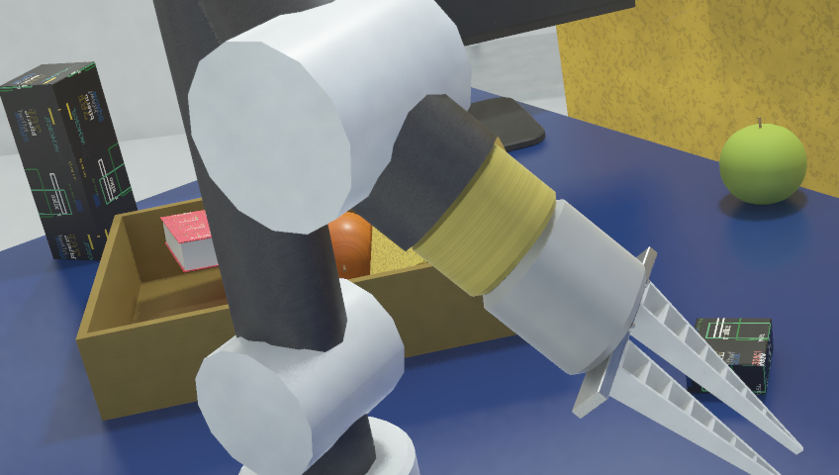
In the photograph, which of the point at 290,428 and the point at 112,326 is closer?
the point at 290,428

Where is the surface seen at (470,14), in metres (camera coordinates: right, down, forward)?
(0.057, -0.251, 1.404)

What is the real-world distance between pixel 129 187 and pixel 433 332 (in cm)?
48.4

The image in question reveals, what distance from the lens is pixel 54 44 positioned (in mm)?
4293

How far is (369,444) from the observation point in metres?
0.812

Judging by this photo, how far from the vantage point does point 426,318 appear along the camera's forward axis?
3.269 ft

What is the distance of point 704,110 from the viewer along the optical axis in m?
1.514

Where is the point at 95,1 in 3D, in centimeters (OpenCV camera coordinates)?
(-109.1, -79.4, 420.5)

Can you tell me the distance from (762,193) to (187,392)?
20.99 inches

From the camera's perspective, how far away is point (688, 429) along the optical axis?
0.594m

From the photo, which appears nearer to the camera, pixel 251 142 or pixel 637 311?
pixel 251 142

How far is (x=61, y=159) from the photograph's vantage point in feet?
4.156

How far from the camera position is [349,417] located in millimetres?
774

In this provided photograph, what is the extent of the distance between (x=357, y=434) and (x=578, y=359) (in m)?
0.254

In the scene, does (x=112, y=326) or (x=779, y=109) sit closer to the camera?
(x=112, y=326)

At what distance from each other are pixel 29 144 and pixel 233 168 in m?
0.773

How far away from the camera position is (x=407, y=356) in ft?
3.307
